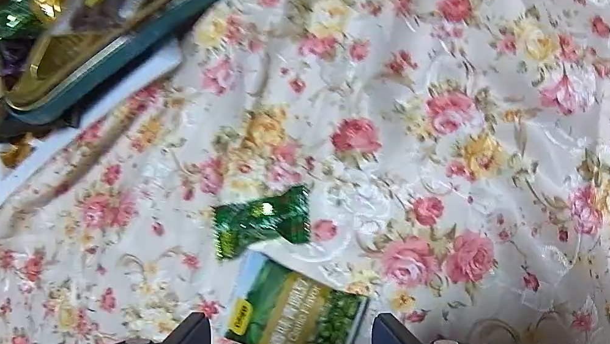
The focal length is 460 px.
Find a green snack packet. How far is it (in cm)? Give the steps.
Location: (274, 216)
Edge pixels: (215, 231), (308, 212)
Apparent size = √((308 − 215)² + (231 − 212)²) = 95 px
True size ≈ 5.7 cm
Distance from the camera = focal length × true size / apparent size = 460 × 5.7 / 95 = 27.6 cm
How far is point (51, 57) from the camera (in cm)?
29.1
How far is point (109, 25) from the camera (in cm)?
26.8
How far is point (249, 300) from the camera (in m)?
0.249
